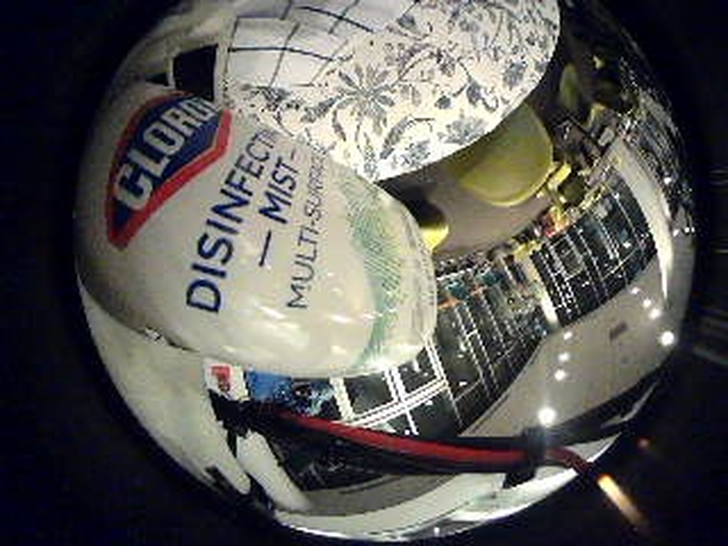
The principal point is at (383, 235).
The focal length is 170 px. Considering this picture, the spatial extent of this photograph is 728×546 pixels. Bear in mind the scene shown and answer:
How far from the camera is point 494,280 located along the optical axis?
157.45 inches

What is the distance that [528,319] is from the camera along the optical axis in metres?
3.735

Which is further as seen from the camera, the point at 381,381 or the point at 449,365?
the point at 449,365

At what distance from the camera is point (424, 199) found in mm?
1741

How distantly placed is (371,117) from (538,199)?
152.12 inches

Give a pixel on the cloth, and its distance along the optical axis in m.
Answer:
(399, 80), 0.224 m

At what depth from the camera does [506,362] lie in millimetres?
3527

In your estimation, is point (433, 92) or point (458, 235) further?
point (458, 235)

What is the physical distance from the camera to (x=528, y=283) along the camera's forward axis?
390.3 cm

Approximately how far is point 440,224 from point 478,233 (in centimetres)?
165.5

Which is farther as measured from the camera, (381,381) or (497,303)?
(497,303)

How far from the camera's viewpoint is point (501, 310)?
393.1 cm

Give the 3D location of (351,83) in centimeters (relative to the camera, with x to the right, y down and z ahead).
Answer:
(-5.4, -22.5, 20.9)

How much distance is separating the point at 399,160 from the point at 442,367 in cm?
490.5

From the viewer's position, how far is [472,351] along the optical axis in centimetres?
358.3

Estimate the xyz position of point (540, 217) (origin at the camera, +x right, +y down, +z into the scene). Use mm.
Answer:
(4355, -356, 3806)

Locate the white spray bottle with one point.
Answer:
[251, 228]

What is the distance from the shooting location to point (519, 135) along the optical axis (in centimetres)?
53.4

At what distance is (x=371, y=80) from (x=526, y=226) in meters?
5.320
